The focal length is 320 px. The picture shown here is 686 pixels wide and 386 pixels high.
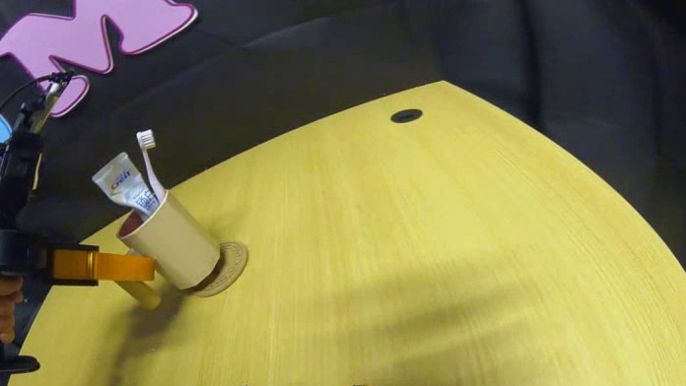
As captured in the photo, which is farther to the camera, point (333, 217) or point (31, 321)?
point (31, 321)

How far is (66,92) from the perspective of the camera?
1.324 ft

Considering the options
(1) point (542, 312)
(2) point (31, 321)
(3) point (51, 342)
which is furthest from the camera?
(2) point (31, 321)

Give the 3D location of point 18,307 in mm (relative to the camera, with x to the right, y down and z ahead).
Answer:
(-1106, 380, 580)

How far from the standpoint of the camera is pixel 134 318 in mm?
324

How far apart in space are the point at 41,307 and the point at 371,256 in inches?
34.85

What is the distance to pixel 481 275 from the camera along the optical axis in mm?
222

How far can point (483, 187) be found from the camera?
11.96 inches

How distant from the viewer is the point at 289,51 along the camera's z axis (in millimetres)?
516

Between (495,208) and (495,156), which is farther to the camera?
(495,156)

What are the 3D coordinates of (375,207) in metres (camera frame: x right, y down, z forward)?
(0.035, 0.017, 0.342)

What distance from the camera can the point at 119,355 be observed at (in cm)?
27.0

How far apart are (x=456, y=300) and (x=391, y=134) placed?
31.8 centimetres

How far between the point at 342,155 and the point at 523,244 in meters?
0.30

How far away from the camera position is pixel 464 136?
1.298ft

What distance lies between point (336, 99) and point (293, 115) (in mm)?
93

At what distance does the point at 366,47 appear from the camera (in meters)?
0.54

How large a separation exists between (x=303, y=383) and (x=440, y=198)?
0.23 metres

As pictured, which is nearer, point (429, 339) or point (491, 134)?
point (429, 339)

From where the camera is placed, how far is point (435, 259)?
0.25 m

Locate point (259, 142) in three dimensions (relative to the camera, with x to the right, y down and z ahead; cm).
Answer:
(-16.8, -12.4, 63.9)

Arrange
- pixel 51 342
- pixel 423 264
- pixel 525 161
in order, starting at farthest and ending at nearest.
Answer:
1. pixel 51 342
2. pixel 525 161
3. pixel 423 264

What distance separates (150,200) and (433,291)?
0.28 metres
